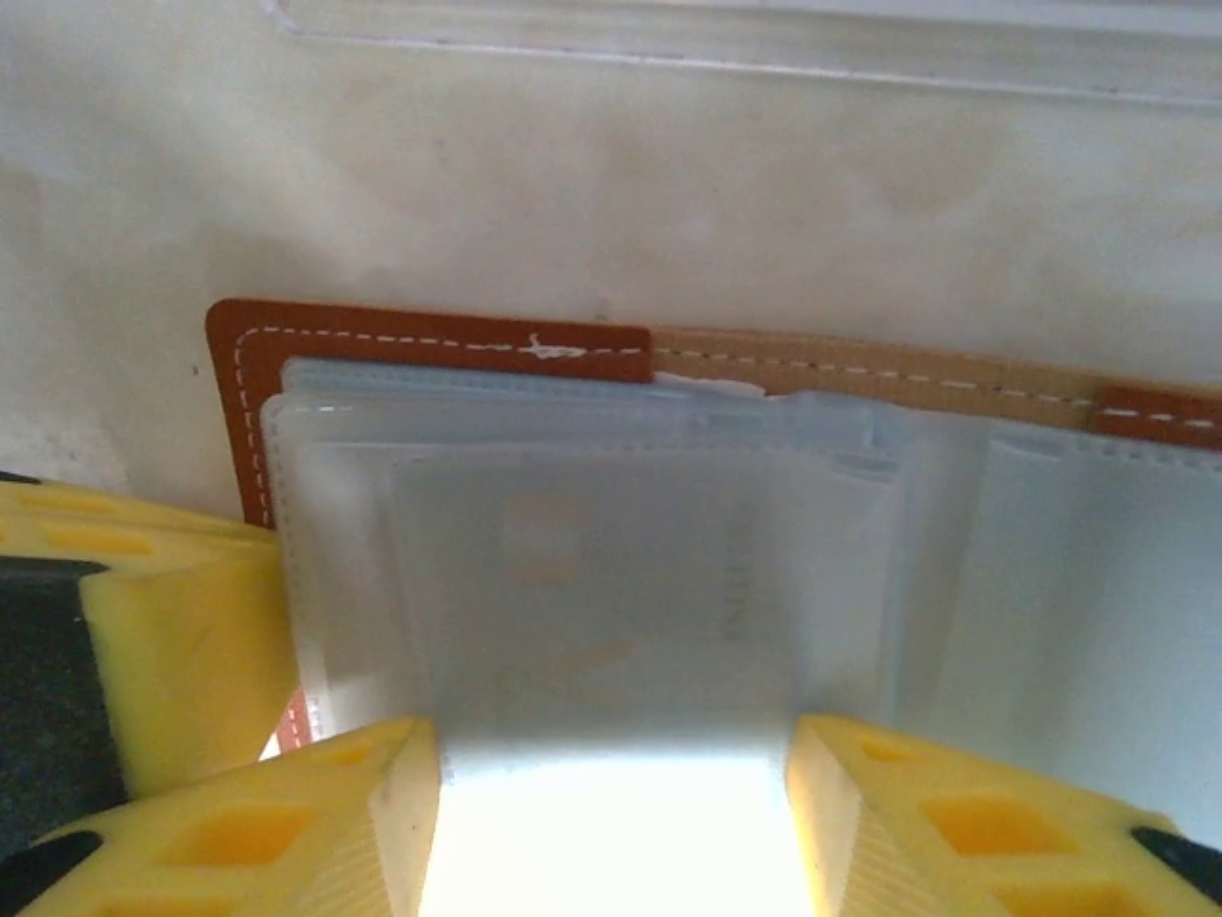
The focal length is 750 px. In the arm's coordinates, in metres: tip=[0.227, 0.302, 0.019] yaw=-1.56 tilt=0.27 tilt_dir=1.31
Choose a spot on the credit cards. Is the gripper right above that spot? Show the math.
Credit cards: at (573, 574)
Going straight down, the gripper lands at: (619, 740)
Error right in the picture ≈ -0.006 m
Error up in the picture ≈ 0.022 m
Picture right, in the arm's axes = (cos(yaw), sin(yaw)) = (cos(-1.56), sin(-1.56)) = (0.011, -1.000)
Picture up, in the arm's axes = (-sin(yaw), cos(yaw)) = (1.000, 0.011)
Move = error right × picture right + error up × picture up = -0.006 × (0.011, -1.000) + 0.022 × (1.000, 0.011) = (0.022, 0.006) m
New position = tip + move = (0.227, 0.302) + (0.022, 0.006) = (0.249, 0.308) m
Distance to move = √(0.022² + 0.006²) = 0.023 m
Lined up (within 0.02 m)? 0.023 ≥ 0.02, so no
